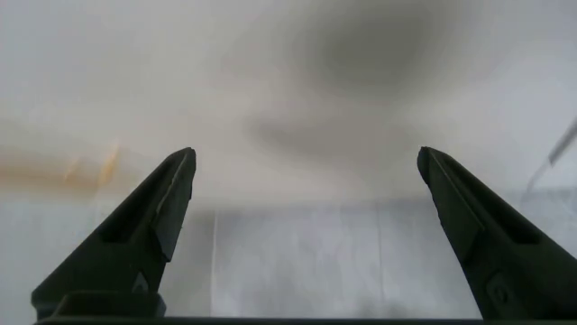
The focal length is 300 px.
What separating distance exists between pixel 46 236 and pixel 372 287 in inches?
28.44

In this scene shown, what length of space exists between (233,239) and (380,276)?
1.306 ft

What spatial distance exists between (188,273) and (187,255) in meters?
0.05

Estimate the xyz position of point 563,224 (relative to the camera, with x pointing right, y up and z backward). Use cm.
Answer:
(49.7, -11.2, -52.5)

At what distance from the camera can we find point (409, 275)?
2.145ft

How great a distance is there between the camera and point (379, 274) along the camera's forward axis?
27.24 inches

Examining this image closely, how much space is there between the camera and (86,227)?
667 mm

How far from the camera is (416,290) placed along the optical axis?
637 millimetres

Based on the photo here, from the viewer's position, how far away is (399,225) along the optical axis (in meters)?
0.69

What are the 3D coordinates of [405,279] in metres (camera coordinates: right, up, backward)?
(0.265, -0.262, -0.657)

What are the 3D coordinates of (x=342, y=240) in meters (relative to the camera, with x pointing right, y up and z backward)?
(0.139, -0.196, -0.738)

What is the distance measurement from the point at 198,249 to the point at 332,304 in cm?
39.3

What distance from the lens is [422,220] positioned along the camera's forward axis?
667mm

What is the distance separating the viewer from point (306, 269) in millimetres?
755

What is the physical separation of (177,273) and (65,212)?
31.4 cm

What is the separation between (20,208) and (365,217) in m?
0.73

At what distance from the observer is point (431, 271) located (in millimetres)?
631

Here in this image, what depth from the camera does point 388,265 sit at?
2.251 ft
